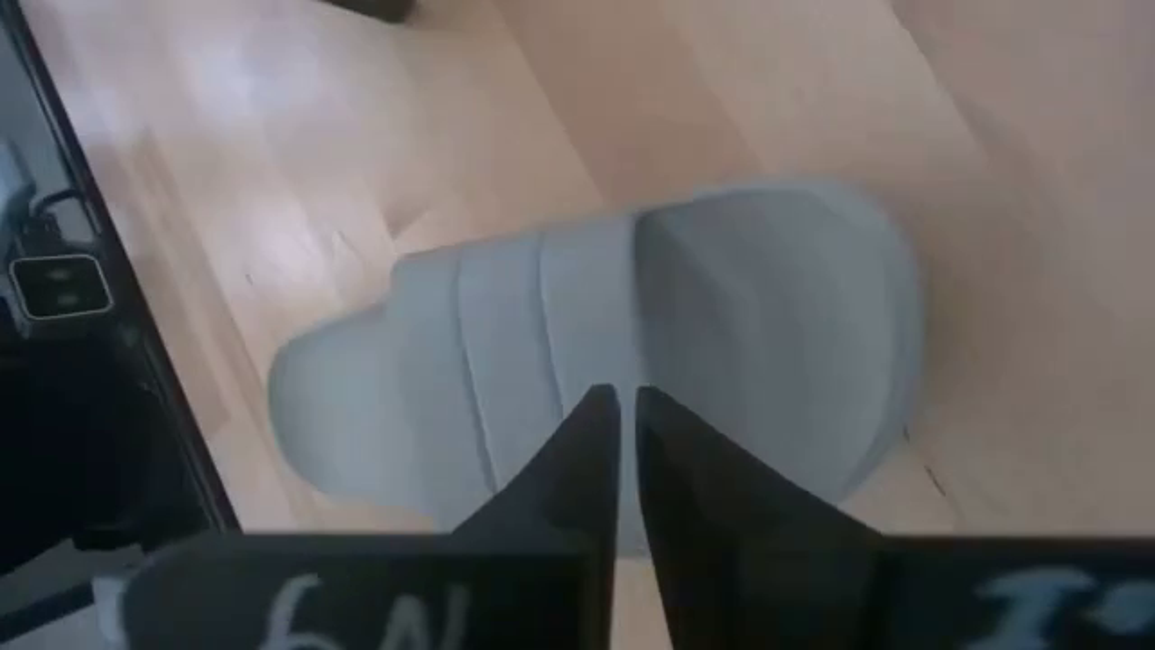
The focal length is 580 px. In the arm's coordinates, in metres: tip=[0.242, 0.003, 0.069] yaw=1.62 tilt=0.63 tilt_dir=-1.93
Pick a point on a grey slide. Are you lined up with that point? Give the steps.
Grey slide: at (728, 297)
Spot straight below the gripper: (712, 380)
Error right in the picture ≈ 0.001 m
Error up in the picture ≈ 0.020 m
Picture right, in the arm's axes = (cos(yaw), sin(yaw)) = (cos(1.62), sin(1.62)) = (-0.049, 0.999)
Picture up, in the arm's axes = (-sin(yaw), cos(yaw)) = (-0.999, -0.049)
Move = error right · picture right + error up · picture up = 0.001 · (-0.049, 0.999) + 0.020 · (-0.999, -0.049) = (-0.020, 0.000) m
New position = tip + move = (0.242, 0.003) + (-0.020, 0.000) = (0.222, 0.003) m
Length of the move = √((-0.020)² + 0.000²) = 0.02000 m
Lined up (within 0.02 m)? 0.02000 ≥ 0.02, so no
